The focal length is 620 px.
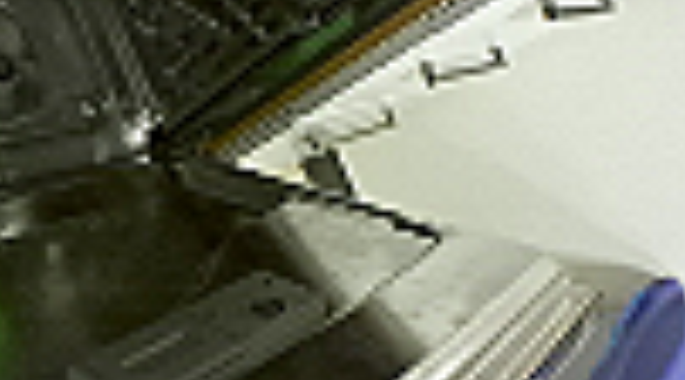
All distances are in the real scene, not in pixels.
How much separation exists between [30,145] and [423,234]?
1.854ft

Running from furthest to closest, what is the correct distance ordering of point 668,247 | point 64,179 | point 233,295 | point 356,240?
point 668,247 > point 64,179 > point 356,240 > point 233,295

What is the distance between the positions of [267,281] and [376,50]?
1.118ft

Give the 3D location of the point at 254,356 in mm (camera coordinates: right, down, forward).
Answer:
(-63, 118, 426)

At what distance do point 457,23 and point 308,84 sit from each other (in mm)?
203

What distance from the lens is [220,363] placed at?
0.417 metres

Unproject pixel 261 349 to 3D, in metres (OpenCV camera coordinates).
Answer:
(-0.059, 0.115, 0.433)

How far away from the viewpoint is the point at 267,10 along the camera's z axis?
2.545 feet

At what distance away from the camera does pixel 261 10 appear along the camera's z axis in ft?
2.574

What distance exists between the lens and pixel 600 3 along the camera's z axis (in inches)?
34.52

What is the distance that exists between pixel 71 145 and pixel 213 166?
0.732 ft

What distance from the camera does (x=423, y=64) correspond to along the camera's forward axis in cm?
82.6

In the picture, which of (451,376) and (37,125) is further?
(37,125)

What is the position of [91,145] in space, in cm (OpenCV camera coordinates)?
(-38.2, -6.8, 90.4)

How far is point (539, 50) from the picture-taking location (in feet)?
3.454

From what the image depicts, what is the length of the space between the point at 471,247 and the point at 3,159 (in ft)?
2.046

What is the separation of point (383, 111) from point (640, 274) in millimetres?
502

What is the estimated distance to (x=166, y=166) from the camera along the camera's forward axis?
34.92 inches

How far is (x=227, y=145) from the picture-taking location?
2.947 feet

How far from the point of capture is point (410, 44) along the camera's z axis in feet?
2.369

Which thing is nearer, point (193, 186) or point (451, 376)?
point (451, 376)

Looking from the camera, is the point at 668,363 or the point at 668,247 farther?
the point at 668,247

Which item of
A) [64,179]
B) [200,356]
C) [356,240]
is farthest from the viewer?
[64,179]
